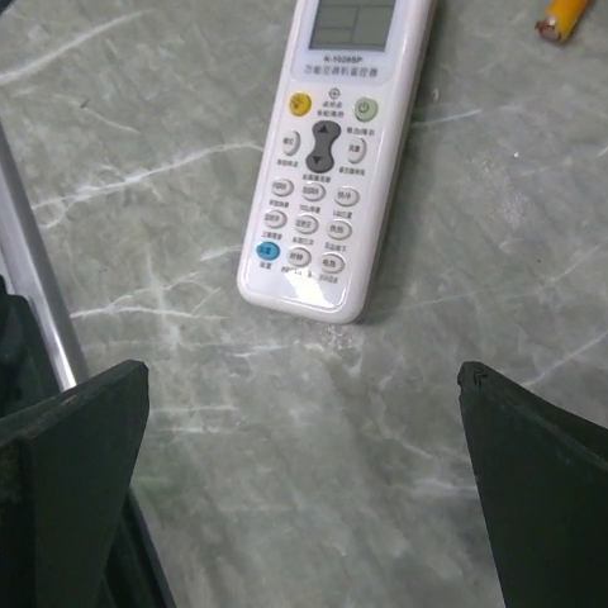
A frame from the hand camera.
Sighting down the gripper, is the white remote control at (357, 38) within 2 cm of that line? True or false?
False.

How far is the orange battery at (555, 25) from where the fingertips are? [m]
0.137 m from the fingertips.

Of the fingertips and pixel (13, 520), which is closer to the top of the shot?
The fingertips are nearer the top of the shot than pixel (13, 520).

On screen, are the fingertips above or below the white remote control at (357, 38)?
In the camera image, the fingertips are below the white remote control at (357, 38).

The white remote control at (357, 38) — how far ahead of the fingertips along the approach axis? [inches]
Looks like 4.3 in.

